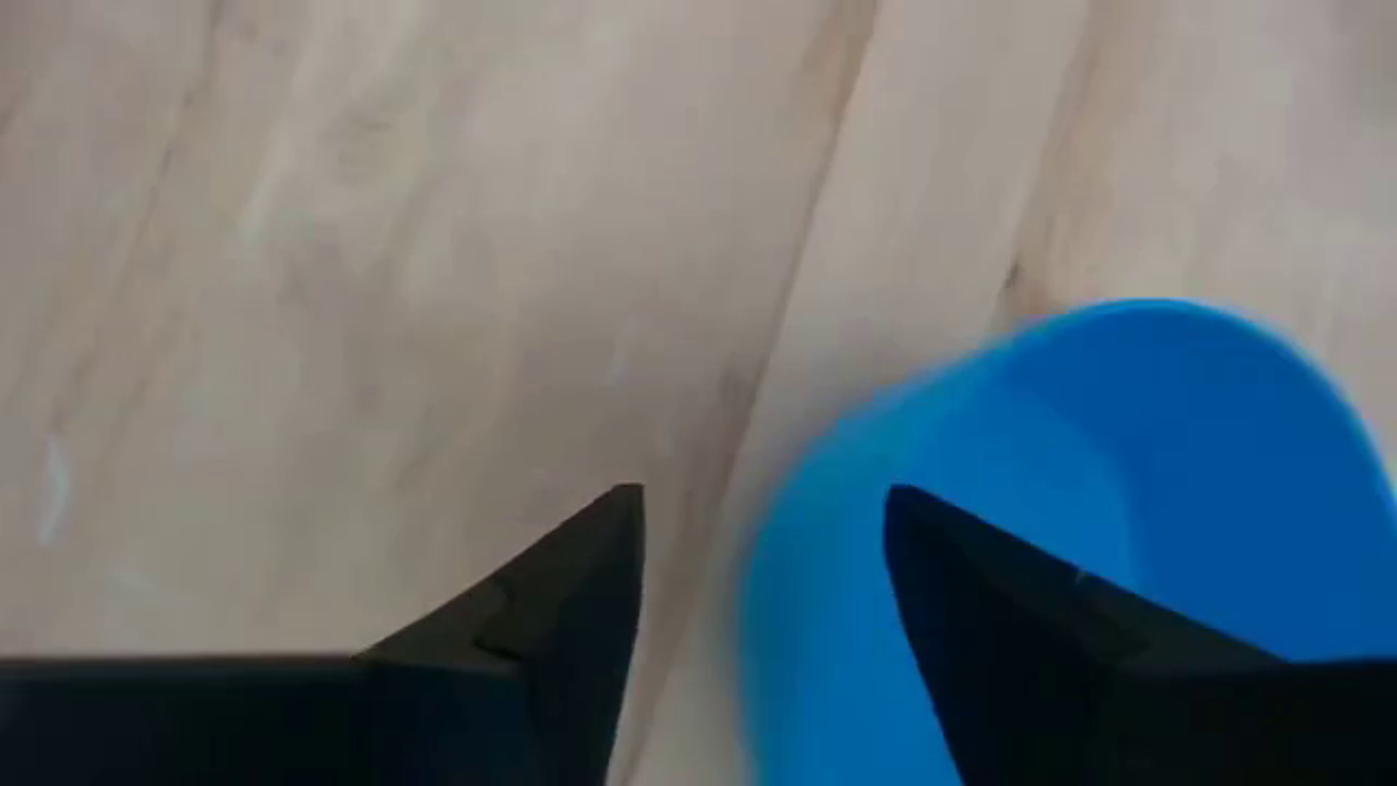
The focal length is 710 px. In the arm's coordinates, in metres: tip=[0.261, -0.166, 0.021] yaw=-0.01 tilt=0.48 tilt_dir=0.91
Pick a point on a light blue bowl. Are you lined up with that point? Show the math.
Light blue bowl: pixel (1142, 435)
Where the gripper would land: (699, 497)
Offset right in the picture ≈ 0.088 m
Offset up in the picture ≈ 0.013 m
Picture right, in the arm's axes = (cos(yaw), sin(yaw)) = (cos(-0.01), sin(-0.01)) = (1.000, -0.010)
Picture up, in the arm's axes = (-sin(yaw), cos(yaw)) = (0.010, 1.000)
Move = offset right × picture right + offset up × picture up = 0.088 × (1.000, -0.010) + 0.013 × (0.010, 1.000) = (0.088, 0.012) m
New position = tip + move = (0.261, -0.166) + (0.088, 0.012) = (0.349, -0.154) m
Distance to move = √(0.088² + 0.012²) = 0.089 m
Lined up (within 0.02 m)? 0.089 ≥ 0.02, so no
